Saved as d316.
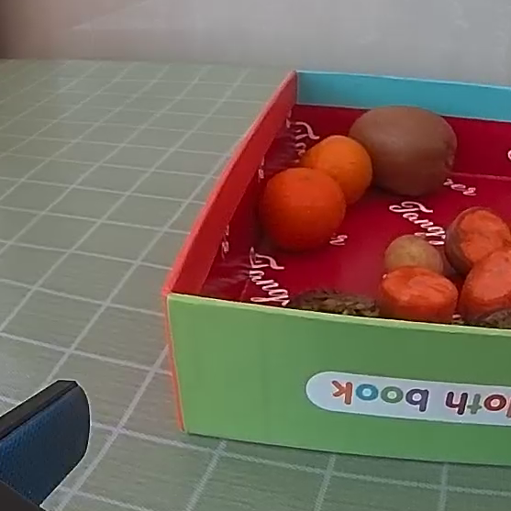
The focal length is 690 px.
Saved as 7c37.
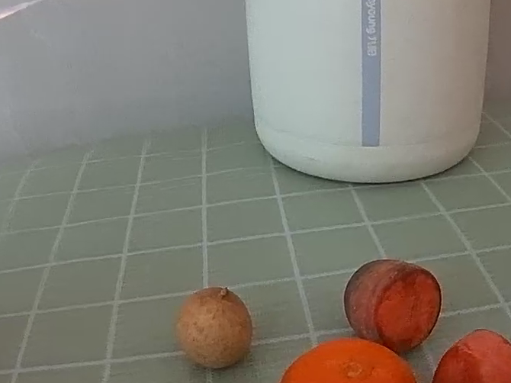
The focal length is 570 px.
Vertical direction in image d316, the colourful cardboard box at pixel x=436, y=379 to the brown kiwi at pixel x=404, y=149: up.
